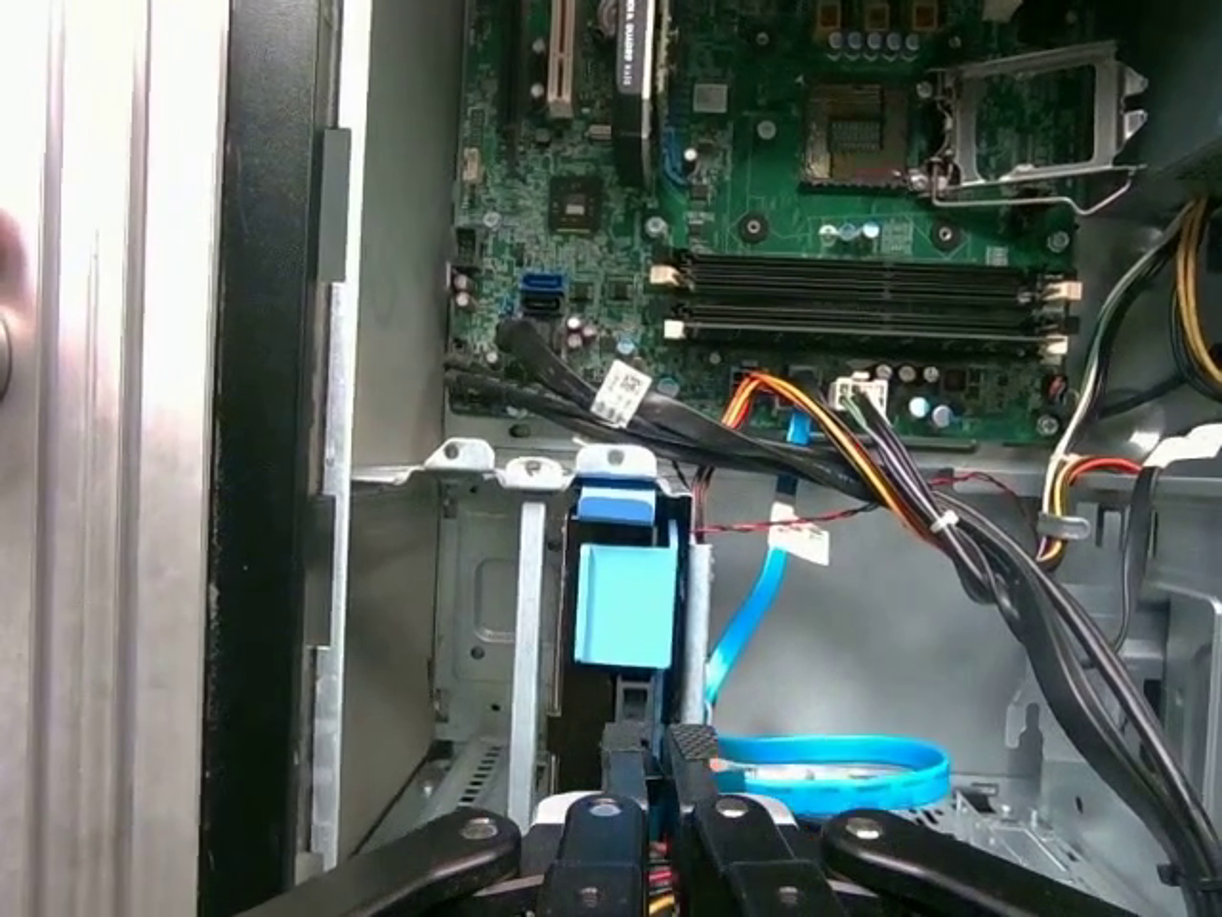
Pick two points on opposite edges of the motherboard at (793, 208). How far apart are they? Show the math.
Actual size ≈ 24.3 cm
Edges: (456, 184), (1074, 228)
Size in pixels = √((1074 − 456)² + (228 − 184)²) = 620 px
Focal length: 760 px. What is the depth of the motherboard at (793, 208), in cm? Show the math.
Distance from the camera = focal length × actual size ÷ size in pixels = 760 × 24.3 ÷ 620 = 29.8 cm
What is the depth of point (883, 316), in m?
0.289
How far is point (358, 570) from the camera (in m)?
0.230
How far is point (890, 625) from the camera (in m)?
0.318
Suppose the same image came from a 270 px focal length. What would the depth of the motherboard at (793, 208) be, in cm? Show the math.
Distance from the camera = focal length × actual size ÷ size in pixels = 270 × 24.3 ÷ 620 = 10.6 cm
